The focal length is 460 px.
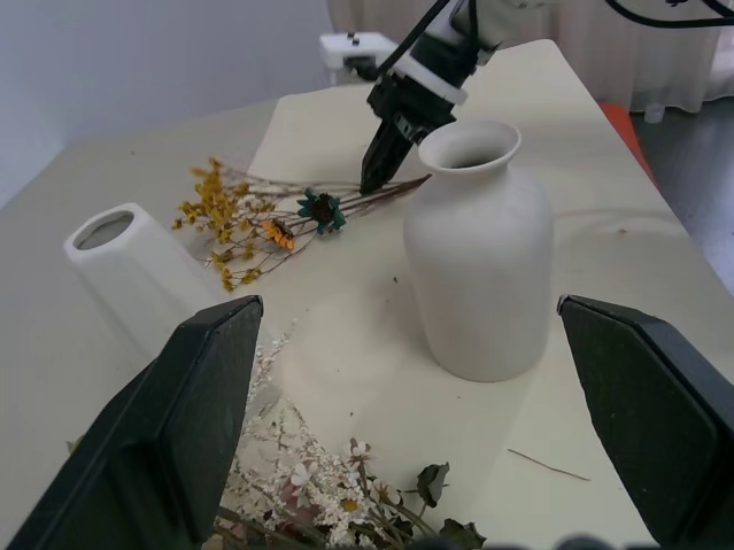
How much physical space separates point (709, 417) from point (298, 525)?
15.4 cm

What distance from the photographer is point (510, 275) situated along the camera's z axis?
218mm

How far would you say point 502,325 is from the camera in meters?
0.24

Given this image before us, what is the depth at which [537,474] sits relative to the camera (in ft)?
0.73

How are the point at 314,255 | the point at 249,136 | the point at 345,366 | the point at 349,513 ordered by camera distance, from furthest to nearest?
1. the point at 249,136
2. the point at 314,255
3. the point at 345,366
4. the point at 349,513

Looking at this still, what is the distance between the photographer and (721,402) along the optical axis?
6.2cm

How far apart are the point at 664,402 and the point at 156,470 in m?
0.07

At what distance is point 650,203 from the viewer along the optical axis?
0.34m

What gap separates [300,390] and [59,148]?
2.402ft

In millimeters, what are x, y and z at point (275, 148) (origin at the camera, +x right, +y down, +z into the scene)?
(-115, -158, 568)

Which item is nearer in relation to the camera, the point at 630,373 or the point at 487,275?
the point at 630,373

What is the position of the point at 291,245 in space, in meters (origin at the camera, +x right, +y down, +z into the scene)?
(-0.067, -0.026, 0.404)

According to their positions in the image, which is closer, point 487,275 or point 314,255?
point 487,275

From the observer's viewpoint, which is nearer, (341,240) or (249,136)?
(341,240)

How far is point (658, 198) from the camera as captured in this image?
0.34m

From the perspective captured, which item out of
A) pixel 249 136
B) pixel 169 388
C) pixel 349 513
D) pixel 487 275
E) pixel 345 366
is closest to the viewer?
pixel 169 388

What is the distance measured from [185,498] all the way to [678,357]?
0.253 ft

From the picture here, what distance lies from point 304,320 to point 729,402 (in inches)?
11.66

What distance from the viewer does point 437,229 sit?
215mm

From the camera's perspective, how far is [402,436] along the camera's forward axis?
10.06 inches

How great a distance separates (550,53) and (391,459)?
0.56 metres

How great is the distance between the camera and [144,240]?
0.722 feet

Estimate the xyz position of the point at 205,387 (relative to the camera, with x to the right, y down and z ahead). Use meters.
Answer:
(-0.025, 0.018, 0.070)
